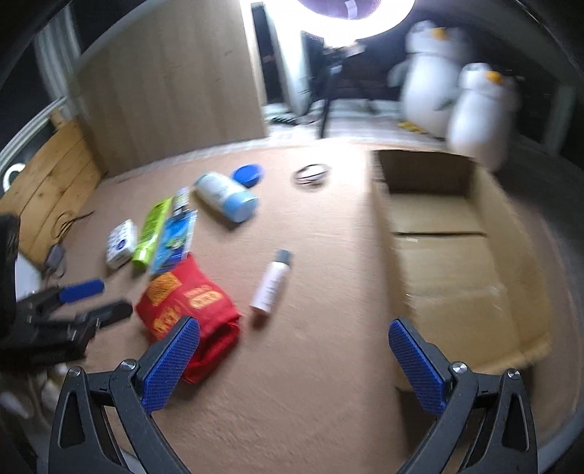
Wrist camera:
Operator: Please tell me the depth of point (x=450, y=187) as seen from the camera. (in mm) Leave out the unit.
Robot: 261
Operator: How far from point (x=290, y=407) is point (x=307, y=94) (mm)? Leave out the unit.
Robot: 551
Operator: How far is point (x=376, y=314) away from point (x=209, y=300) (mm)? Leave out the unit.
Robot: 158
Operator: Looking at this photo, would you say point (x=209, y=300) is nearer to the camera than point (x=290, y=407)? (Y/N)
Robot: N
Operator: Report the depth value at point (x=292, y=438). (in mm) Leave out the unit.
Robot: 148
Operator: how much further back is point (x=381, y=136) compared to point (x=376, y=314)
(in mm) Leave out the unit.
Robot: 180
